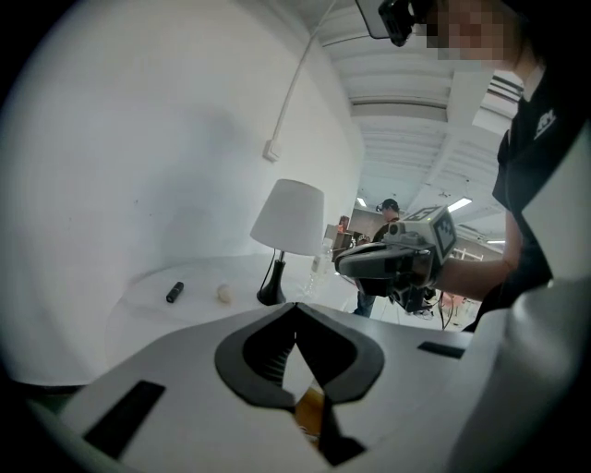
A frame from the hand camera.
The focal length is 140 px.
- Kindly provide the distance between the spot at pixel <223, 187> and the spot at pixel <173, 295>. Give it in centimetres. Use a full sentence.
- The straight-line distance between the spot at pixel <223, 187> and the spot at pixel <173, 295> is 45.9cm.
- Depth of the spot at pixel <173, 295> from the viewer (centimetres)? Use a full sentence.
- The camera is separated from the spot at pixel <173, 295> by 28.2cm.
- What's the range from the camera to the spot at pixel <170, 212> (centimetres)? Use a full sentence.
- In this image, the depth of the spot at pixel <170, 212> is roughly 41.1cm.
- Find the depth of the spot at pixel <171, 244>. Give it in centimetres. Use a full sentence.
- Along the camera's viewing axis, the spot at pixel <171, 244> is 43.8cm out.
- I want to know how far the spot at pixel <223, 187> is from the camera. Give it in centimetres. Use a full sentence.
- The spot at pixel <223, 187> lies at roughly 55.6cm from the camera.
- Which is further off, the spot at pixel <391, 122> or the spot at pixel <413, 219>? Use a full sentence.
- Of the two, the spot at pixel <391, 122> and the spot at pixel <413, 219>, the farther is the spot at pixel <391, 122>.
